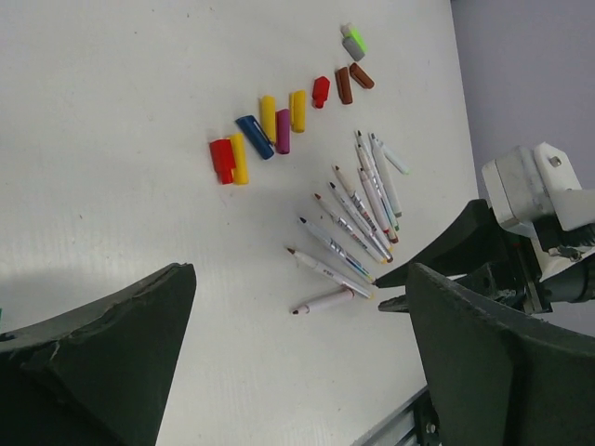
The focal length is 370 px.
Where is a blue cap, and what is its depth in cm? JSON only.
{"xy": [246, 123], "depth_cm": 30.3}
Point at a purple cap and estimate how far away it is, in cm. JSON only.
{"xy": [284, 120], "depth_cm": 33.4}
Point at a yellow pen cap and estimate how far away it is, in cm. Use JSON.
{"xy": [240, 172], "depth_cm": 29.1}
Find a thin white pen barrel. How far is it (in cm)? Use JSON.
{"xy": [323, 302], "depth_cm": 35.5}
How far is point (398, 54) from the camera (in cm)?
54.7
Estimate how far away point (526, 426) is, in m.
0.069
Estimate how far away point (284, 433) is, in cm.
30.3
